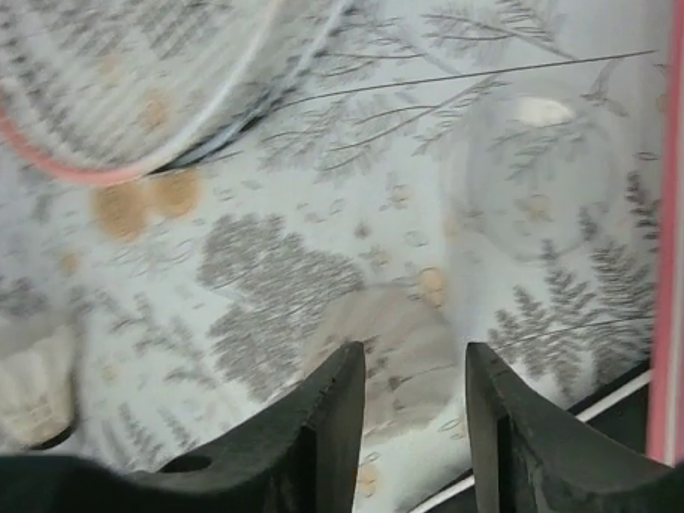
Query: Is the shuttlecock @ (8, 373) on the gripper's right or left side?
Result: My answer: left.
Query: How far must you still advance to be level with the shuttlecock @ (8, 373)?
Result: Approx. 7.2 cm.
